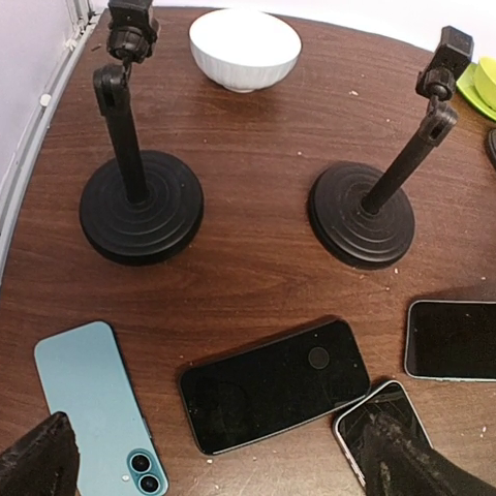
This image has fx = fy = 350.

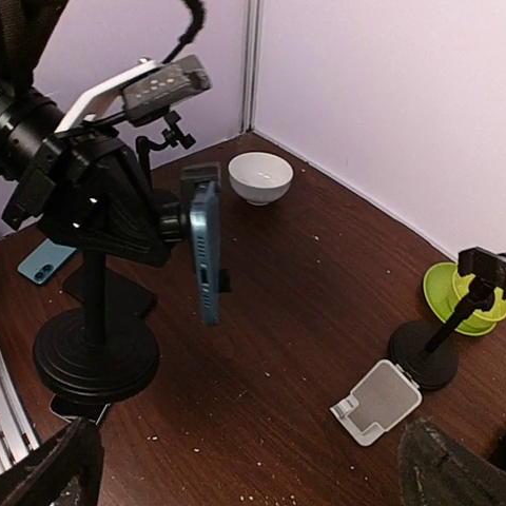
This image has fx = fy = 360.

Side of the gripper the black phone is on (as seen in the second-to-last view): right
